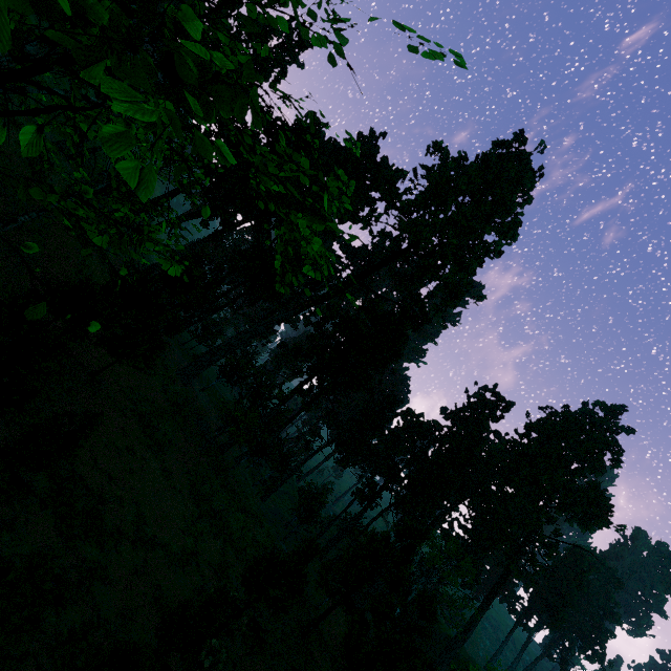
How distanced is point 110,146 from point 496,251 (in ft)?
151

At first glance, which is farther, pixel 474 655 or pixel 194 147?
pixel 474 655

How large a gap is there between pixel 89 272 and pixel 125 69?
29111mm

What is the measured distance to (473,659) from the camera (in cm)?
5850

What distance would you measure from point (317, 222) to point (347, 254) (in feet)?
190

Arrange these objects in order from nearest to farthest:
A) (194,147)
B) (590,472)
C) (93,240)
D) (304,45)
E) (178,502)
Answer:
1. (194,147)
2. (93,240)
3. (178,502)
4. (304,45)
5. (590,472)

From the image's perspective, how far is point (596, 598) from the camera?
72438 millimetres

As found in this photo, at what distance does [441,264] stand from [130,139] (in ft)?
122

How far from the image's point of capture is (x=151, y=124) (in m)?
2.02

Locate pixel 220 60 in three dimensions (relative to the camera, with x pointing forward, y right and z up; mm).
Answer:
(3104, -1062, 2546)

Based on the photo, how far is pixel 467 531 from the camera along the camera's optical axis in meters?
58.9

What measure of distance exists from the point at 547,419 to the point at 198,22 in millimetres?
61914

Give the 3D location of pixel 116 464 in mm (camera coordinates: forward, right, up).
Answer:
(17156, -11178, -6621)

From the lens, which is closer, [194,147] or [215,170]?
[194,147]

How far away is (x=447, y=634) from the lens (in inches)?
2295

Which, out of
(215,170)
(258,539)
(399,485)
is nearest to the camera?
(258,539)

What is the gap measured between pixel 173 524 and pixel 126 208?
18228 millimetres

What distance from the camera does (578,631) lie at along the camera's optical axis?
69750 millimetres

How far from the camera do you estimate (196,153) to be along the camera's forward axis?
161 inches

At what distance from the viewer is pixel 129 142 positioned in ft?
6.28

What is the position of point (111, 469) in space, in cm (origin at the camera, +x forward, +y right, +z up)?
(1652, -1102, -658)

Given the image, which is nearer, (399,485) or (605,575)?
(399,485)

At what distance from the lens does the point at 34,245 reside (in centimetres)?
555
